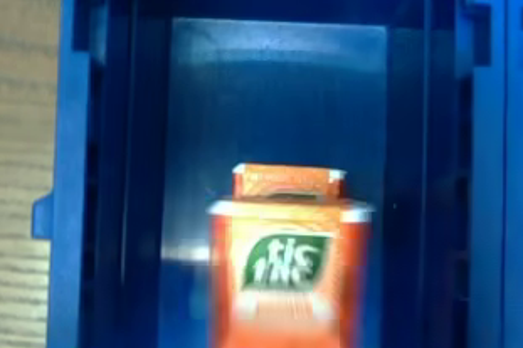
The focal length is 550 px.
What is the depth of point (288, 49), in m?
0.21
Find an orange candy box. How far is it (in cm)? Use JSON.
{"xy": [285, 316], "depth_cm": 15.5}
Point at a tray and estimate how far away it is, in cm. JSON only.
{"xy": [486, 142], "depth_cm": 12.4}
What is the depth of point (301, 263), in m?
0.15
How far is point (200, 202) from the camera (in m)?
0.20
